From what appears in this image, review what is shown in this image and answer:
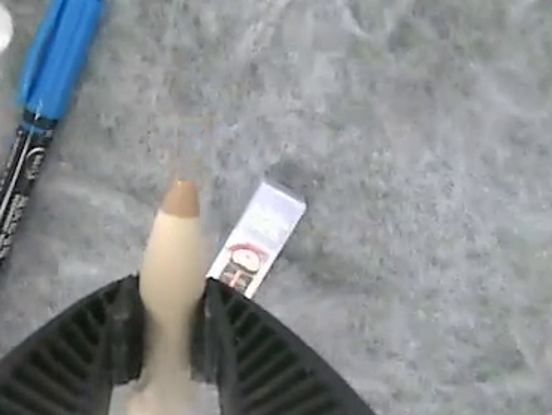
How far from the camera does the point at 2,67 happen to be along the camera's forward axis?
0.678 feet

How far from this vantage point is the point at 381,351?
23.6 cm

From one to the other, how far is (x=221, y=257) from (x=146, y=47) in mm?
71

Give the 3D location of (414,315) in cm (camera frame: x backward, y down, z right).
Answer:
(-23.3, 3.6, 4.6)

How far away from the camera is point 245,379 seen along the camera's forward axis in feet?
0.348

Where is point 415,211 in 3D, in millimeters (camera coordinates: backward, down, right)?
(-223, 1, 45)

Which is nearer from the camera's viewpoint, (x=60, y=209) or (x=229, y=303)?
(x=229, y=303)

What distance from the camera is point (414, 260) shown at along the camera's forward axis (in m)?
0.228

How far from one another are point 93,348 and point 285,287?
12.4 cm

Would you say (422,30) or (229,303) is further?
(422,30)

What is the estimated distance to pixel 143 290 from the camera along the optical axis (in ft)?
0.408

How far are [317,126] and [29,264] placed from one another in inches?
4.27

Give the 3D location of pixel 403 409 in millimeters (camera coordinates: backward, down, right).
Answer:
(-242, 70, 44)

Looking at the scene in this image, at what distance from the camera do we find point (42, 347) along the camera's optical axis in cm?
10.5

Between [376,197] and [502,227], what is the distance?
0.136ft

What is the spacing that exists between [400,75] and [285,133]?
0.039m

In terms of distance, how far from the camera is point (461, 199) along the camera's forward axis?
0.730 feet

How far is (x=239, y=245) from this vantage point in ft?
0.699

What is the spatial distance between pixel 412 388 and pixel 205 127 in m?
0.115

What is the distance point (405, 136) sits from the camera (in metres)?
0.216

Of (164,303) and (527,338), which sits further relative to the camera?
(527,338)
